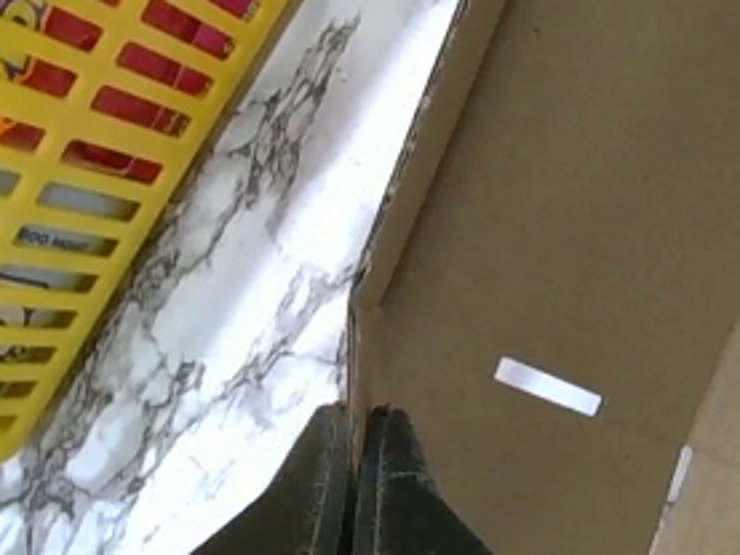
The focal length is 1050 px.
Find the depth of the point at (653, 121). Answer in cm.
The depth is 22.3 cm.
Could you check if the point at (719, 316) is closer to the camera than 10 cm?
no
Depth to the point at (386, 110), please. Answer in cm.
Close to 32.2 cm.
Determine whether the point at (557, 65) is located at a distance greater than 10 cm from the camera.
yes
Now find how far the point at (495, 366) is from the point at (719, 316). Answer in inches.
My estimate is 2.0 in.
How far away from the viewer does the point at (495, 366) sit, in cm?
Depth: 22.5 cm.
